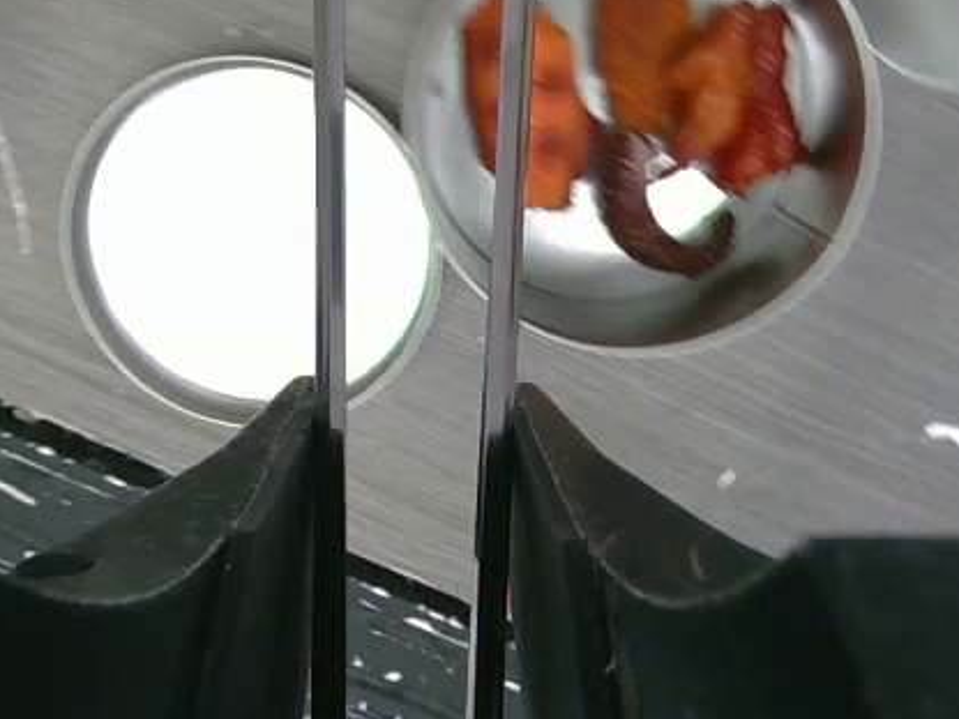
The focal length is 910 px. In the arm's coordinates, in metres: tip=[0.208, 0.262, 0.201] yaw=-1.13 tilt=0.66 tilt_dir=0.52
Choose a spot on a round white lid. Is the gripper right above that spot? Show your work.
Round white lid: at (197, 194)
Where the gripper would land: (454, 231)
Gap right in the picture ≈ -0.096 m
Gap up in the picture ≈ 0.012 m
Picture right, in the arm's axes = (cos(yaw), sin(yaw)) = (cos(-1.13), sin(-1.13)) = (0.427, -0.904)
Picture up, in the arm's axes = (-sin(yaw), cos(yaw)) = (0.904, 0.427)
Move = gap right × picture right + gap up × picture up = -0.096 × (0.427, -0.904) + 0.012 × (0.904, 0.427) = (-0.030, 0.092) m
Goal = tip + move = (0.208, 0.262) + (-0.030, 0.092) = (0.178, 0.354) m
Length of the move = √((-0.030)² + 0.092²) = 0.097 m
Lined up (within 0.02 m)? 0.097 ≥ 0.02, so no
